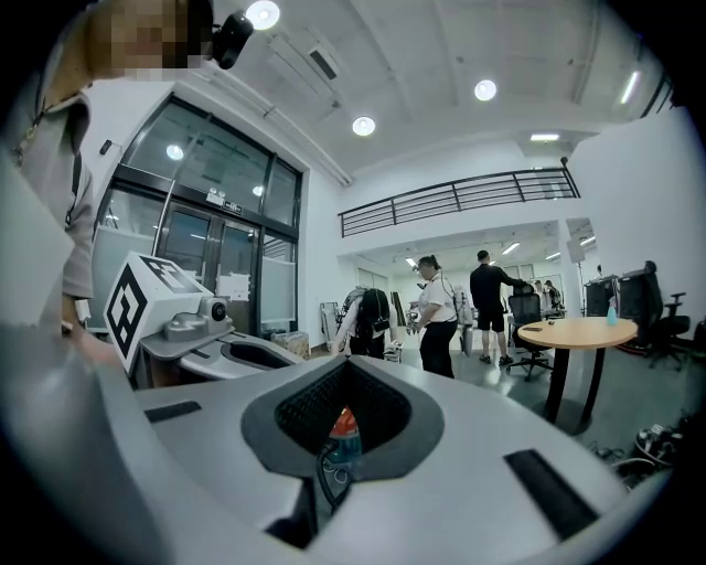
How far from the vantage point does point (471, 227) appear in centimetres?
295.3

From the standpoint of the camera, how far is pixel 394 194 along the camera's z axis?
161.67 inches

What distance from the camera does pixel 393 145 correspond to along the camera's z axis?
12.346ft

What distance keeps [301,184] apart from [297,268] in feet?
7.531

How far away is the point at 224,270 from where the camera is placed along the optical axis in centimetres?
234.9

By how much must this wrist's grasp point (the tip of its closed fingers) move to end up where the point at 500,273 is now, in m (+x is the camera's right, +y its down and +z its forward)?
(2.431, -0.115, 2.014)

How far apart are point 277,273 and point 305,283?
624mm

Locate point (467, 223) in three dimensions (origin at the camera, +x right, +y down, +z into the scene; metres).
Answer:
(2.522, -1.138, 3.016)

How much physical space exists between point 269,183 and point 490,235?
5.065 meters

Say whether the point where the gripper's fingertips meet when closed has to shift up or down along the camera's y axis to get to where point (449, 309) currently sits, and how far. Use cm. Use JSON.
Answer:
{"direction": "down", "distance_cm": 29.2}

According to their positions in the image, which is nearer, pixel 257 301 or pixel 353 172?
pixel 257 301

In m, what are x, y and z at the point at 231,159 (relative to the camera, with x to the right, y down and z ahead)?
(-2.321, -2.329, 2.482)

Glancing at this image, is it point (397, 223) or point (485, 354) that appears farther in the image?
point (397, 223)

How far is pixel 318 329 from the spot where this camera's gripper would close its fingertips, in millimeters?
3836

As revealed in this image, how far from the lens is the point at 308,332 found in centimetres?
343.8

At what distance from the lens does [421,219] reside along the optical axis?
359.2 centimetres

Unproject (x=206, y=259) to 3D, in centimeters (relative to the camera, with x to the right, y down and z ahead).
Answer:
(-217.6, -26.3, 210.6)

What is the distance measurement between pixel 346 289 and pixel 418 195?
322.8 centimetres

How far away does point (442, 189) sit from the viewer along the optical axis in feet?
11.361

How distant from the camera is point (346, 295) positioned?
191.74 inches

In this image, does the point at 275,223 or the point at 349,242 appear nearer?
the point at 275,223

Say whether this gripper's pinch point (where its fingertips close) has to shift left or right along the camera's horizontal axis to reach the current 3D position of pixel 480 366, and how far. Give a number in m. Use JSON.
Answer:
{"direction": "right", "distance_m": 2.026}

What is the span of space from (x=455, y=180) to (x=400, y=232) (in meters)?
1.915

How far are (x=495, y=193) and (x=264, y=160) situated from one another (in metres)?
5.375

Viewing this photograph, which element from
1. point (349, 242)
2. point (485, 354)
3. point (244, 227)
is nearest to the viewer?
point (485, 354)

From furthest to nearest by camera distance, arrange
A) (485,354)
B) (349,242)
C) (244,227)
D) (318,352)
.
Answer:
(349,242) → (318,352) → (244,227) → (485,354)

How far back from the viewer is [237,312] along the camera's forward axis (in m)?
2.476
